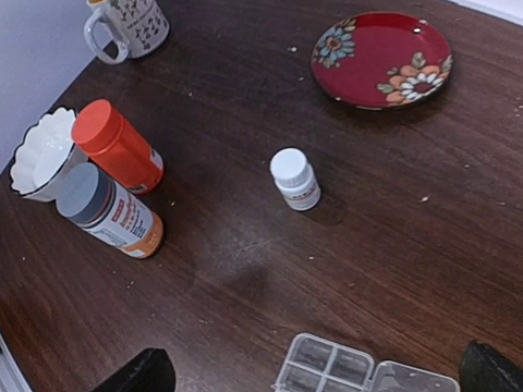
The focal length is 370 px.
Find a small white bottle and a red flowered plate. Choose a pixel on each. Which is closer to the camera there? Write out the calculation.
Small white bottle: pixel (291, 171), depth: about 29.3 cm
Red flowered plate: pixel (376, 60), depth: about 40.3 cm
Depths: 29.3 < 40.3
Answer: small white bottle
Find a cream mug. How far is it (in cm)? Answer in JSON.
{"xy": [122, 3], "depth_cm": 42.7}
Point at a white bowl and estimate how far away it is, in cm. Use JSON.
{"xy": [47, 155], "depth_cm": 43.0}
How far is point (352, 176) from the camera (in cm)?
34.5
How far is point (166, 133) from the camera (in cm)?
42.2
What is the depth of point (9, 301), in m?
0.350
